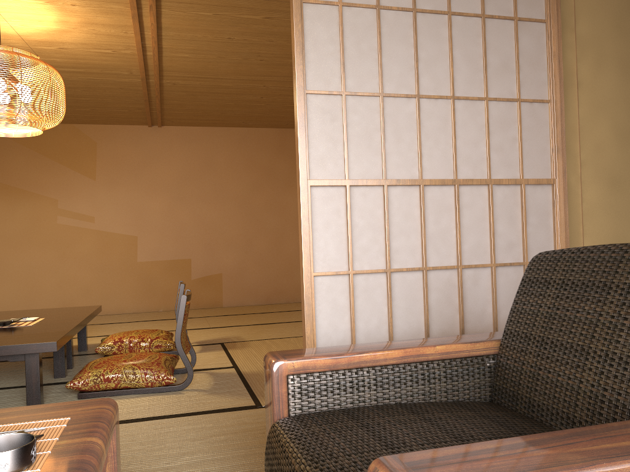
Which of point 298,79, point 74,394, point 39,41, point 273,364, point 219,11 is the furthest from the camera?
point 39,41

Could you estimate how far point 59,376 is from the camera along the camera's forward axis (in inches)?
139

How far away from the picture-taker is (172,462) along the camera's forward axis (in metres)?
2.05

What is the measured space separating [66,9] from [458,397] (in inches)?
148

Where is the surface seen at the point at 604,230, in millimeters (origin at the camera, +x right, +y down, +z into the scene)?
(1119, -65, 2110)

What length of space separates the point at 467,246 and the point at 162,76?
3651 millimetres

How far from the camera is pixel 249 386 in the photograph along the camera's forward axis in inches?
123

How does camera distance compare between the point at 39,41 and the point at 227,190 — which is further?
the point at 227,190

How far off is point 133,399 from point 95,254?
462 centimetres

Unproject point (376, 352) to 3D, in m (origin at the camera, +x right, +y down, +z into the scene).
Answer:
(0.15, 0.26, 1.36)

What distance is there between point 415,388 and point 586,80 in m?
1.46

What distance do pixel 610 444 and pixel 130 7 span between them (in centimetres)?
394

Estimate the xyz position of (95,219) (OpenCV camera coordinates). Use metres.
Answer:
(-2.86, -0.36, 7.13)

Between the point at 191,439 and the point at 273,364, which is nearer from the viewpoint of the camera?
the point at 273,364

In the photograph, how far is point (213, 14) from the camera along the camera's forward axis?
3.95 m

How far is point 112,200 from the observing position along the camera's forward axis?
283 inches

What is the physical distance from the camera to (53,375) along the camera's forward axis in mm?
3621

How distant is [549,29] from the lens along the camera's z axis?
6.56ft

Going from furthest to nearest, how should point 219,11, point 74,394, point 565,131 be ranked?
point 219,11
point 74,394
point 565,131

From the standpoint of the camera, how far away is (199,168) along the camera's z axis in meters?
7.48

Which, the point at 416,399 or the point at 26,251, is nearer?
the point at 416,399

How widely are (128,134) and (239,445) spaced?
5946mm

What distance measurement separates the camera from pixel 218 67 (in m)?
5.09
